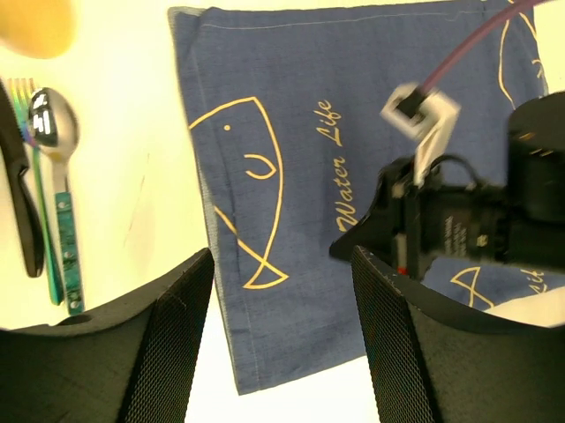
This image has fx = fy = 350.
### How far must I push the gripper forward so the fingertips line up with the fork seen at [19, 88] (millimeters)? Return JSON.
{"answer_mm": 224}

### What's the approach distance from the fingertips to the spoon seen at [53, 132] (millimeters)? Return JSON.
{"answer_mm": 179}

### In image terms, is the fork seen at [19, 88] left of the end effector? Return JSON.
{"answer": true}

